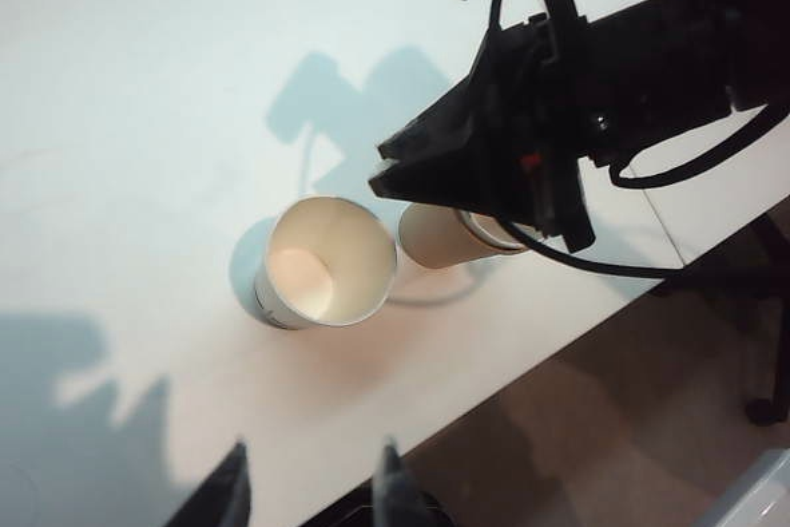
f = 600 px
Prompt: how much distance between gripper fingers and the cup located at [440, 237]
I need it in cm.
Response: Around 29.8 centimeters, I'd say.

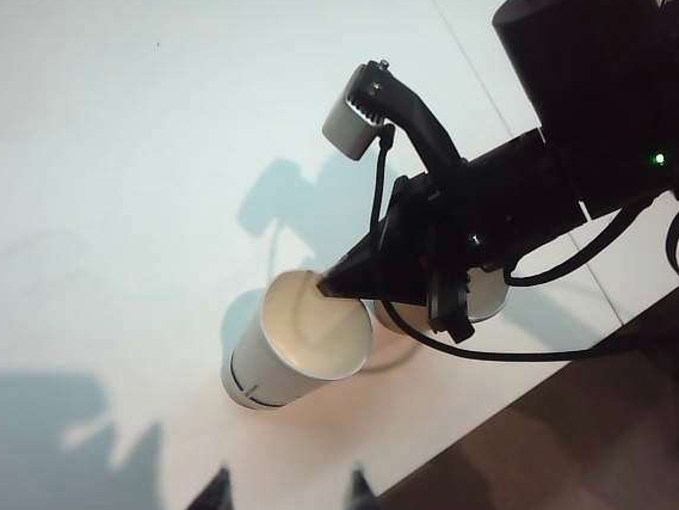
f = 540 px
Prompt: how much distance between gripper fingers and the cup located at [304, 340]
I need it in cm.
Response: Around 25.3 centimeters, I'd say.

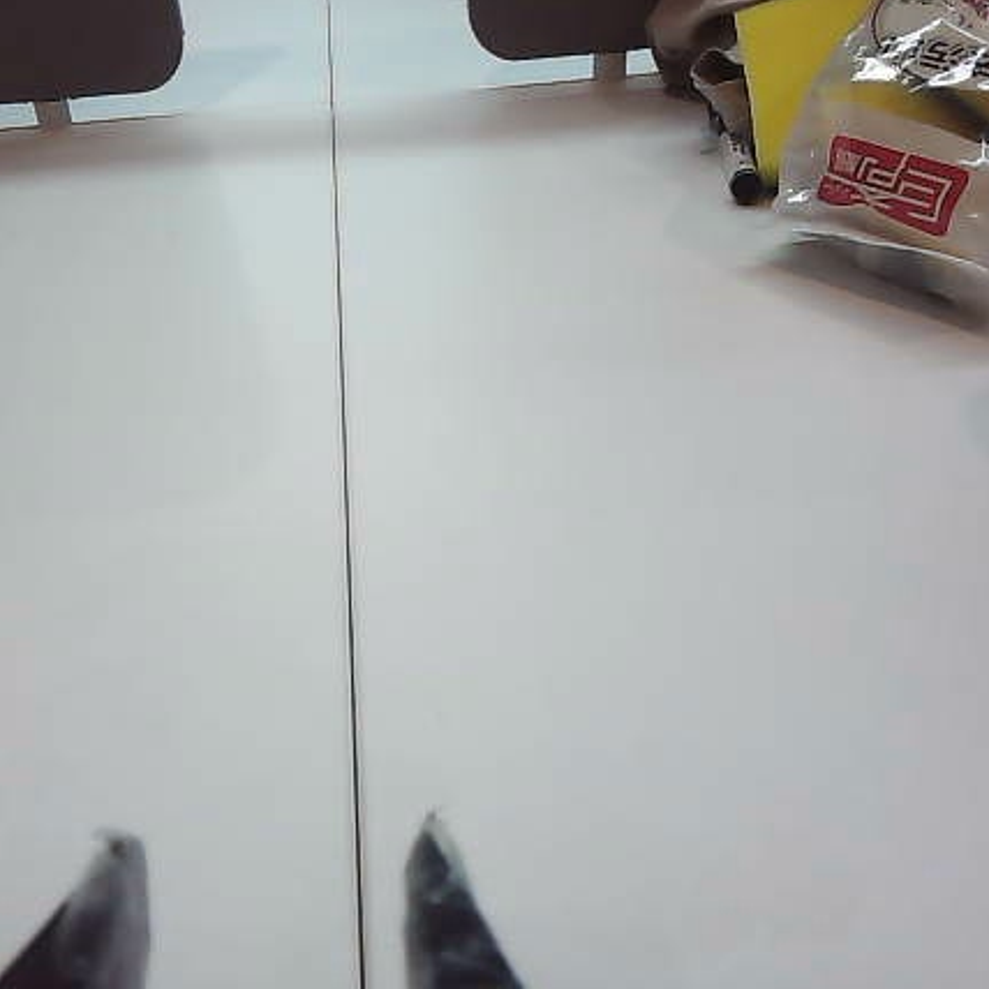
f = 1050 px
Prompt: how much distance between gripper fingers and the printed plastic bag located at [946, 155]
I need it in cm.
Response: Around 42.7 centimeters, I'd say.

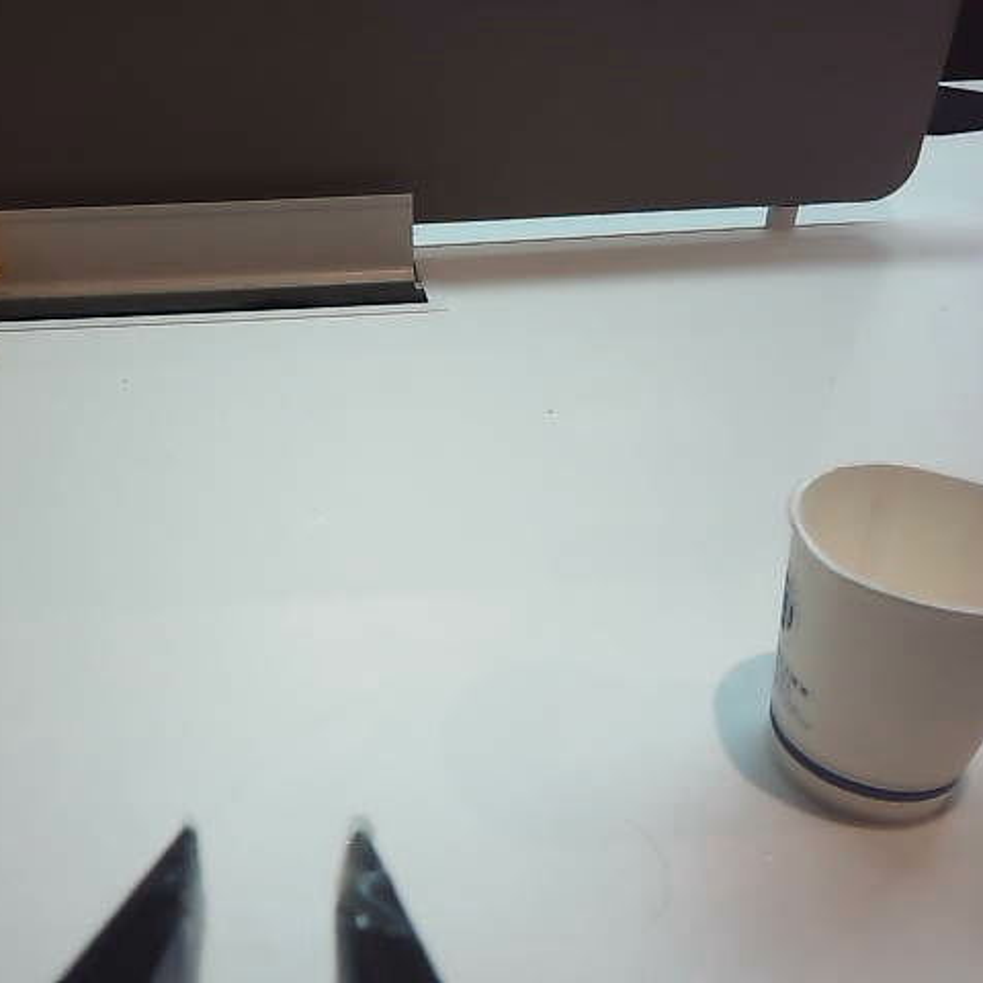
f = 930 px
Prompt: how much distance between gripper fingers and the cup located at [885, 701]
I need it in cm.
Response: Around 21.0 centimeters, I'd say.

